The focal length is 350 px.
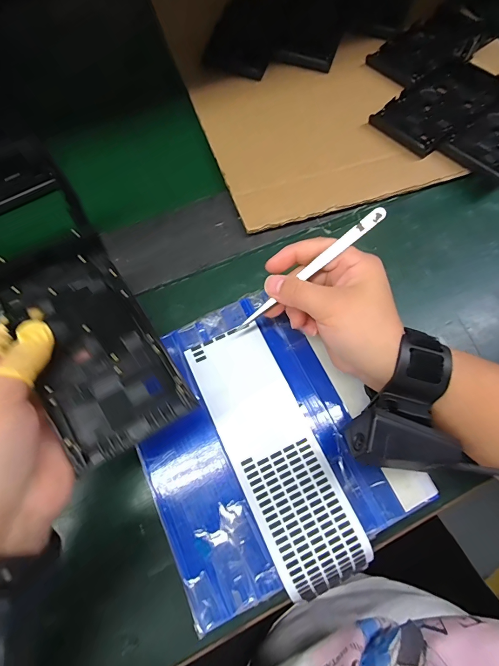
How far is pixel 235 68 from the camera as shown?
437 millimetres

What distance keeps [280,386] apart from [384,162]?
0.922 ft

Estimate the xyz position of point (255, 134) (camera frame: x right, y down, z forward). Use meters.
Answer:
(0.007, -0.224, 0.392)

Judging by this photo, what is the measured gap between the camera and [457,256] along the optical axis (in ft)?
1.155

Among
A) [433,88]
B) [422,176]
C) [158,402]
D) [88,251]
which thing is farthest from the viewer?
[433,88]

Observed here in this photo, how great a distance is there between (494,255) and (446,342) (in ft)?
0.395

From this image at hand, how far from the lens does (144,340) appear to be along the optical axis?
225mm

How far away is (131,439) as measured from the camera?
203 mm

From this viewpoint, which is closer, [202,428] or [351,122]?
[202,428]

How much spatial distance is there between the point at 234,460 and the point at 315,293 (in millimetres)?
138

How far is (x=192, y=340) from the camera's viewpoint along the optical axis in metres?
0.296

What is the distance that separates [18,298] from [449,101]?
0.514 metres

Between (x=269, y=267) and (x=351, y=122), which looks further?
(x=351, y=122)

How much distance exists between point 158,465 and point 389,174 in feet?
1.211

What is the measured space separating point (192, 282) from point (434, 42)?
475 mm

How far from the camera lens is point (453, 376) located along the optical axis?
9.36 inches

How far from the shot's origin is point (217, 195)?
0.364 m

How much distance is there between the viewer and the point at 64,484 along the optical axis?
187 millimetres

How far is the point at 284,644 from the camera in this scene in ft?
1.040

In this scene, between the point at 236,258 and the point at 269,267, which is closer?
the point at 269,267

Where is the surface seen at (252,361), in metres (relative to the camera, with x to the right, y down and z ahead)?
(0.002, 0.024, 0.287)

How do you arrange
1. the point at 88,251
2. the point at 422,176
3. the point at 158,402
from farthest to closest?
the point at 422,176 > the point at 88,251 > the point at 158,402

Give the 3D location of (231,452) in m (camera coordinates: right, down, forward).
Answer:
(-0.014, 0.092, 0.265)
